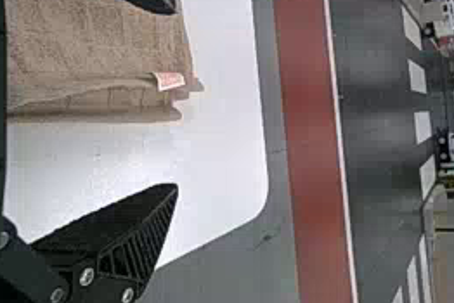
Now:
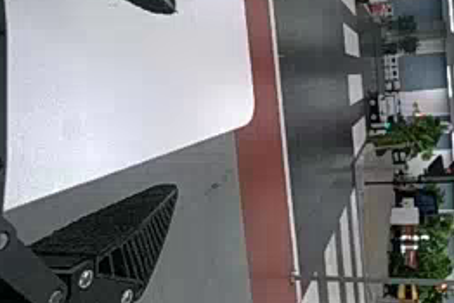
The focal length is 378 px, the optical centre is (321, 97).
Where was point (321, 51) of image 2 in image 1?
[384, 88]
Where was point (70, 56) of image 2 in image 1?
out of view
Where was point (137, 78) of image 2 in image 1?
[57, 195]
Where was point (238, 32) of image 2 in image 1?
[245, 100]
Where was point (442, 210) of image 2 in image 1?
out of view
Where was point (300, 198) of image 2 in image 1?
[362, 247]
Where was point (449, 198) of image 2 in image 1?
out of view
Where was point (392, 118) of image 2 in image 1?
out of view
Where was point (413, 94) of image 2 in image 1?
out of view
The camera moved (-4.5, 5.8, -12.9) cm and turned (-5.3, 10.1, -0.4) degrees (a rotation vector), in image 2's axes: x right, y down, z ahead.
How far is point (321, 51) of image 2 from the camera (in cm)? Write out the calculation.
In image 1: (384, 88)
Lens distortion: small
With the camera's turn undone = (384, 88) rotated by (5.3, -10.1, 0.4) degrees = (317, 53)
Shift in x = 317 - 321 = -4 px, too small to triangulate
Depth ≈ 487.6 cm
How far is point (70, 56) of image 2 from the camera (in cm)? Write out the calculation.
In image 1: out of view, so can't triangulate
Depth ≈ 27.6 cm
